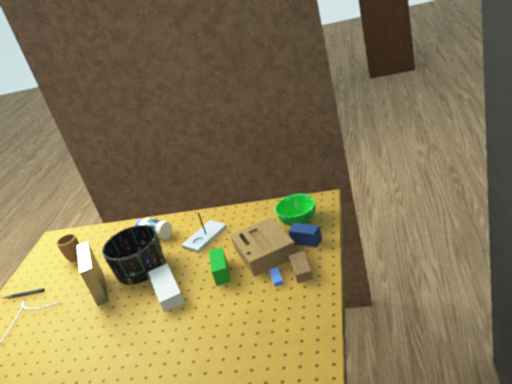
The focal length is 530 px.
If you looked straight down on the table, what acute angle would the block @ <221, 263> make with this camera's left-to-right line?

81 degrees.

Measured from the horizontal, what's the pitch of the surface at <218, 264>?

2 degrees.

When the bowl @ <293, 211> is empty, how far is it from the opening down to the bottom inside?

3.9 centimeters.

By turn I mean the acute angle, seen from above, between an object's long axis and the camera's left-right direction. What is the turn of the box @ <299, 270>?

82 degrees.

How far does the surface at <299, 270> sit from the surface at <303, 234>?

10.5 centimeters.

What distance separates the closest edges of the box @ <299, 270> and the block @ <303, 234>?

3.9 centimeters.

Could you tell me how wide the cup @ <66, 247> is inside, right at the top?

4.2 centimeters.

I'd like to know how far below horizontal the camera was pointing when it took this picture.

29 degrees.

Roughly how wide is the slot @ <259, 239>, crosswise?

2.1 centimeters.

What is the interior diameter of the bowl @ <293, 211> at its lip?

8.7 centimeters.

